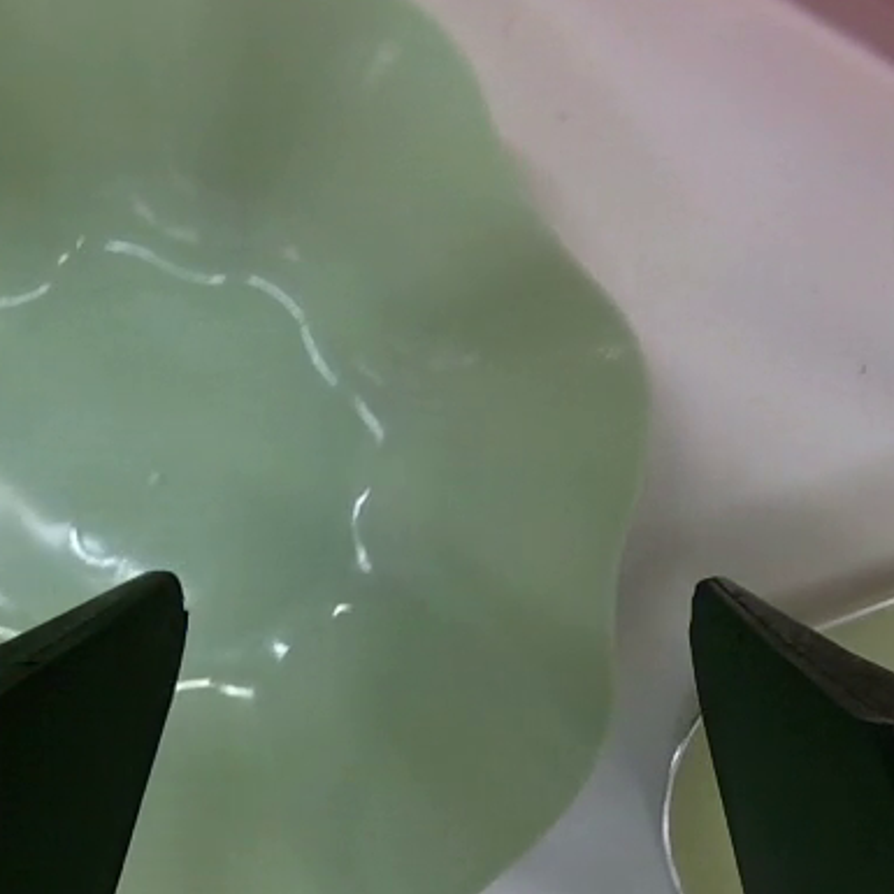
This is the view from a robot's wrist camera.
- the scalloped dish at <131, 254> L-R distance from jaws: 76 millimeters to the left.
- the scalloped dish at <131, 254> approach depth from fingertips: 100 millimeters.
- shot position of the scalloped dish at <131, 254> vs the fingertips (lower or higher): Higher.
